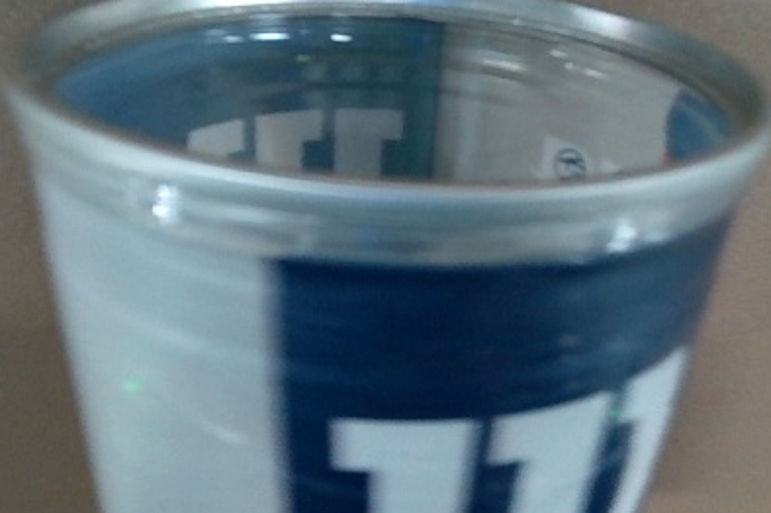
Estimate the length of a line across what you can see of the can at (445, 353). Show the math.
Physical size ≈ 9.7 cm
Endpoints: (69, 353), (689, 353)
Size in pixels = 689 - 69 = 620 px
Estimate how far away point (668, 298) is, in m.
0.115
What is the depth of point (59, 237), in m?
0.103
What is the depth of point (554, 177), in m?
0.123
